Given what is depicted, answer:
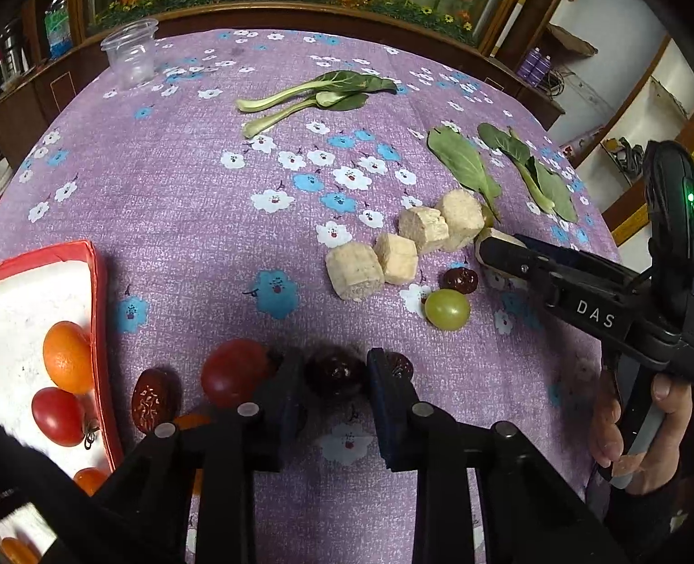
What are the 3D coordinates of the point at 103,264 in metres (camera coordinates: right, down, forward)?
(-0.132, -0.010, 0.110)

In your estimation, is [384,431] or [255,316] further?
[255,316]

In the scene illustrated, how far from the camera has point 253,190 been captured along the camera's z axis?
6.83 inches

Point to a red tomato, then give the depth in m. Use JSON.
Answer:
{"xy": [235, 371], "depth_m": 0.101}

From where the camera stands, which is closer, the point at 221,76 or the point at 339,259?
the point at 339,259

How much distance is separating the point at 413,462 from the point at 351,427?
0.067 m

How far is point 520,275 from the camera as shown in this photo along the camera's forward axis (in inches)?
5.71

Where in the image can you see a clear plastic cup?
[130, 55]

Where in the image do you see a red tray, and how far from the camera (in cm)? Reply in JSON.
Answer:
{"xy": [101, 305], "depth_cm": 9.9}

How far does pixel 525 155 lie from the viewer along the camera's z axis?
29.6 cm

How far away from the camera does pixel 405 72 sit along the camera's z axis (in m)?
0.352

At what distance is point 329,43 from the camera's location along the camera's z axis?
0.348 metres

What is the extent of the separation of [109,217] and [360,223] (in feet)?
0.580

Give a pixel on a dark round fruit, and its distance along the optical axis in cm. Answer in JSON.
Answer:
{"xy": [334, 371], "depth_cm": 11.1}

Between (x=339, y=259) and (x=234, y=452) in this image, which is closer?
(x=234, y=452)

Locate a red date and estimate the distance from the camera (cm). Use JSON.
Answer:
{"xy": [151, 398], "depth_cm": 9.3}

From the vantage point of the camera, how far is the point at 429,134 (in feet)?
0.833

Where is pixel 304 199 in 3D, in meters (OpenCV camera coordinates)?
(-0.028, -0.055, 0.179)

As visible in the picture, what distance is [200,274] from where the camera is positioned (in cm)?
14.0

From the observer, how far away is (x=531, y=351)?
0.566 feet

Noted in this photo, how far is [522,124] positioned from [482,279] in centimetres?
44.7

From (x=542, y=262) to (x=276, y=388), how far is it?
0.146 metres
